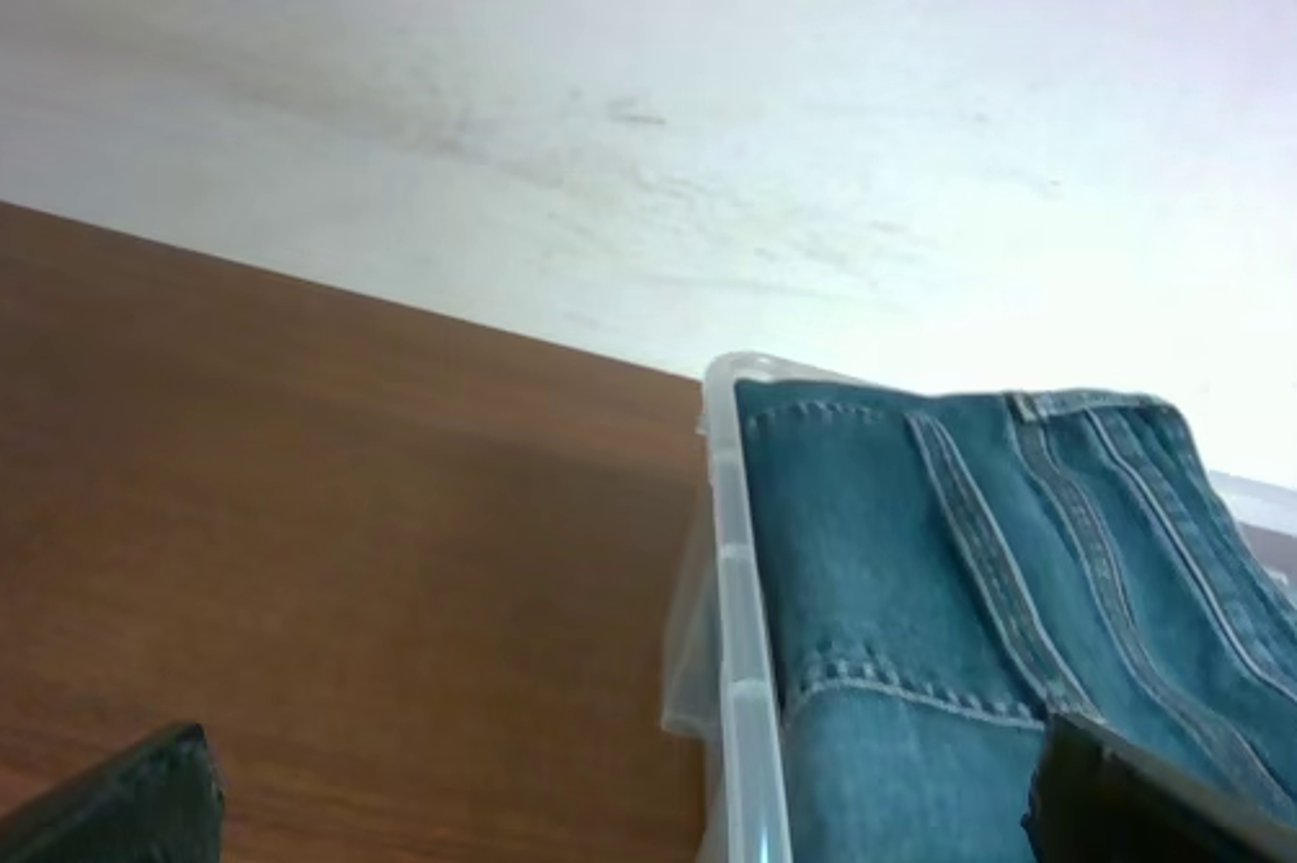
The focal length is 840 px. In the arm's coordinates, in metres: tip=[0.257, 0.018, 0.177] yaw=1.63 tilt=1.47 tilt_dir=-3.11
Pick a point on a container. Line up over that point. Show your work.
Container: at (737, 714)
Where the gripper would land: below the image
Gap right in the image ≈ 0.040 m
Gap up in the image ≈ 0.069 m
Image right, in the arm's axes = (cos(yaw), sin(yaw)) = (cos(1.63), sin(1.63)) = (-0.059, 0.998)
Image up, in the arm's axes = (-sin(yaw), cos(yaw)) = (-0.998, -0.059)
Move = gap right × image right + gap up × image up = 0.040 × (-0.059, 0.998) + 0.069 × (-0.998, -0.059) = (-0.071, 0.036) m
New position = tip + move = (0.257, 0.018) + (-0.071, 0.036) = (0.186, 0.054) m
Distance to move = √((-0.071)² + 0.036²) = 0.080 m
Lined up before the move (within 0.02 m)? 0.080 ≥ 0.02, so no
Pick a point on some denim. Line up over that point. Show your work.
Denim: at (1011, 577)
Where the gripper would land: below the image
Gap right in the image ≈ 0.134 m
Gap up in the image ≈ 0.139 m
Image right, in the arm's axes = (cos(yaw), sin(yaw)) = (cos(1.63), sin(1.63)) = (-0.059, 0.998)
Image up, in the arm's axes = (-sin(yaw), cos(yaw)) = (-0.998, -0.059)
Move = gap right × image right + gap up × image up = 0.134 × (-0.059, 0.998) + 0.139 × (-0.998, -0.059) = (-0.147, 0.126) m
New position = tip + move = (0.257, 0.018) + (-0.147, 0.126) = (0.110, 0.144) m
Distance to move = √((-0.147)² + 0.126²) = 0.194 m
Lined up before the move (within 0.02 m)? 0.194 ≥ 0.02, so no
